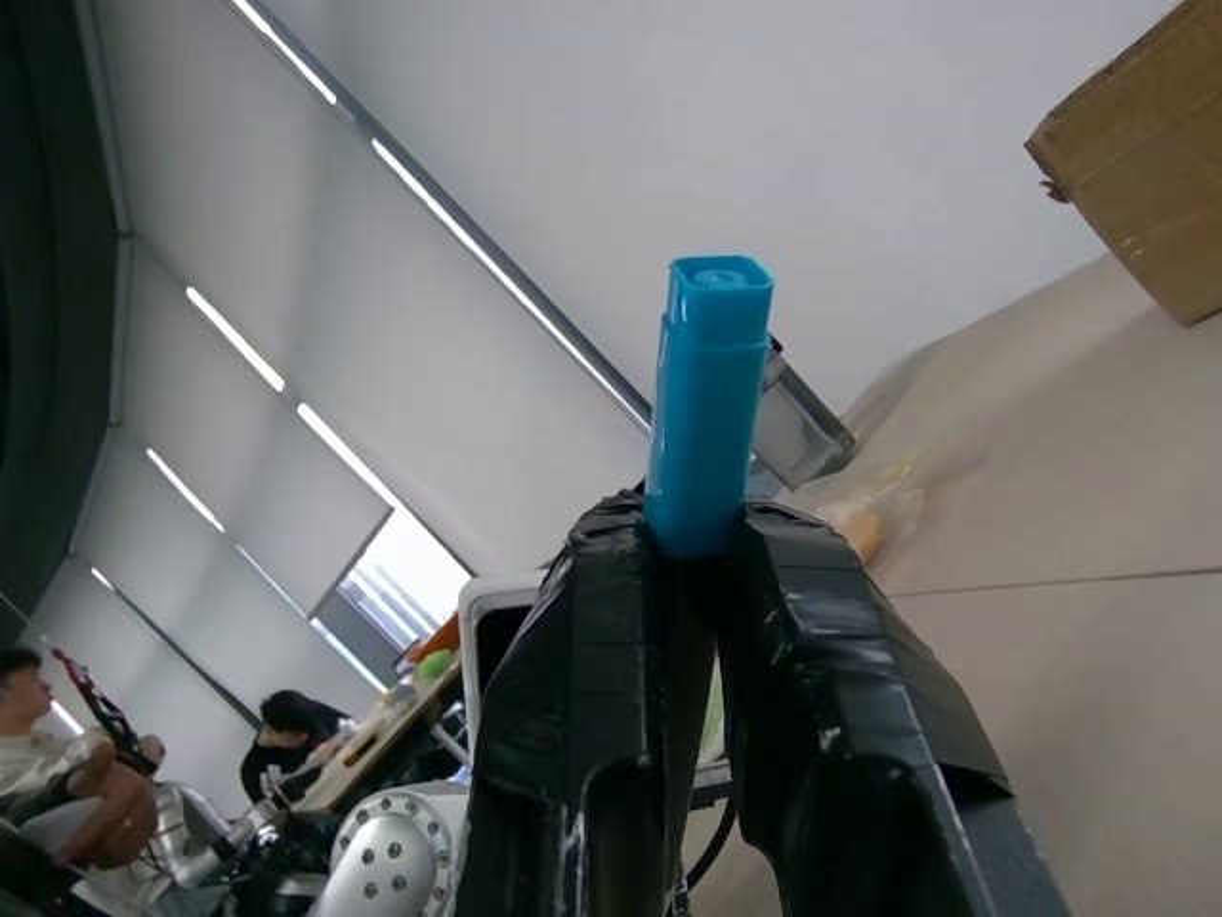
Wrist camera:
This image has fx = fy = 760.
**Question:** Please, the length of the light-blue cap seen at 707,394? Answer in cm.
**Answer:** about 3.2 centimeters

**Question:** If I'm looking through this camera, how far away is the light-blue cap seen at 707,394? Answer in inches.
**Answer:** about 3.0 inches

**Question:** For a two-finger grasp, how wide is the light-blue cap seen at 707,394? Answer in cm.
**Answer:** about 1.1 centimeters

